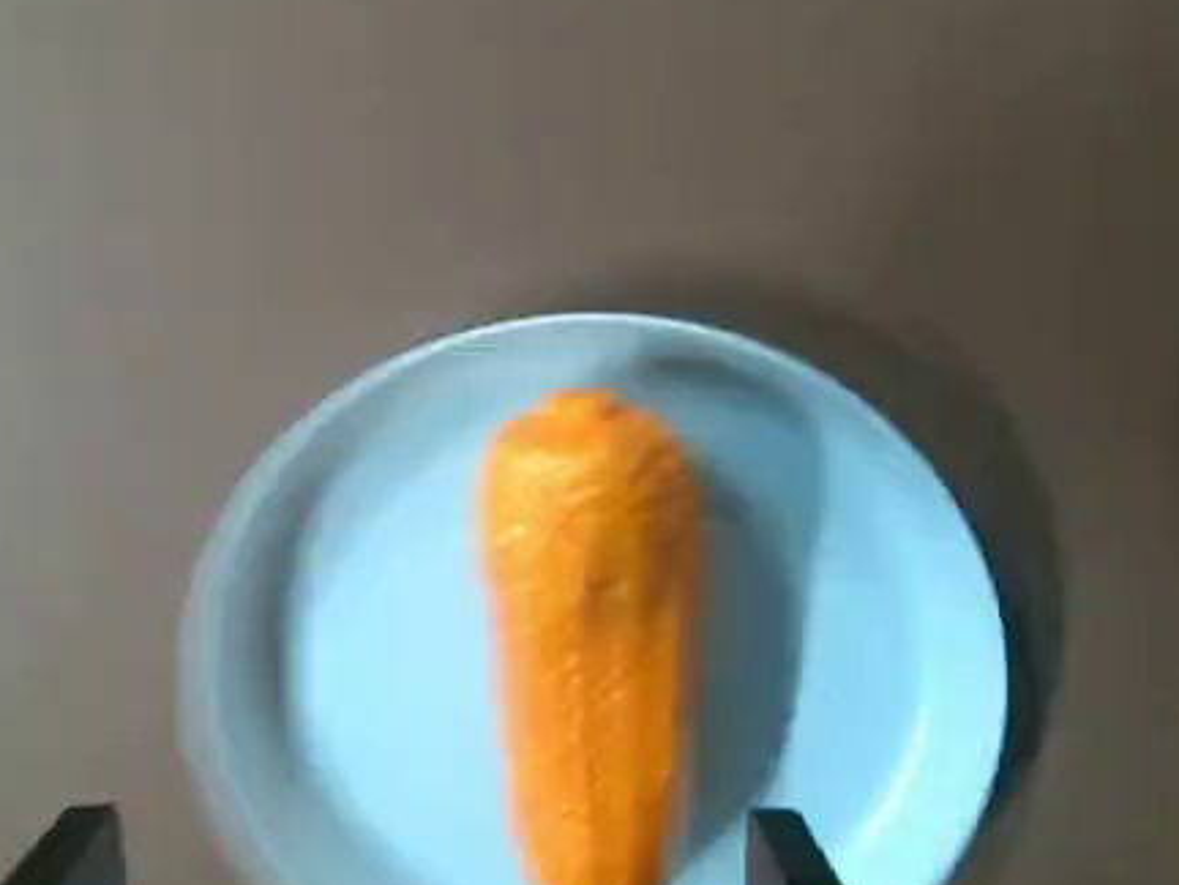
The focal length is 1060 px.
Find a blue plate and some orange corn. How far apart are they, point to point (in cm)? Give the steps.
Blue plate: at (342, 741), depth ≈ 27.8 cm
Orange corn: at (590, 484), depth ≈ 20.8 cm
Difference in the image plane ≈ 9.2 cm
Depth difference = 27.8 − 20.8 = 7.0 cm
Distance = √(difference in the image plane² + depth difference²) = √(9.2² + 7.0²) = 11.6 cm
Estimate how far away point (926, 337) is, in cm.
24.1
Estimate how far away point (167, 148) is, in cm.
24.2
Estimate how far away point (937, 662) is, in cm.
25.7
